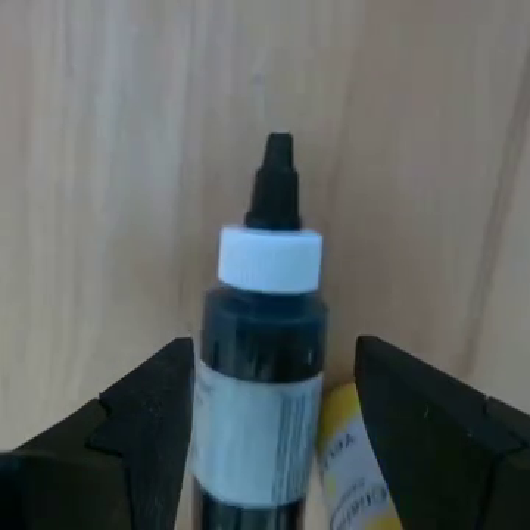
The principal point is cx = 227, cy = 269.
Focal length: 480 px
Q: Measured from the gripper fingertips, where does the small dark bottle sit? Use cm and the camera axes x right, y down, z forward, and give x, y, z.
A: (-0.2, 0.7, 1.1)
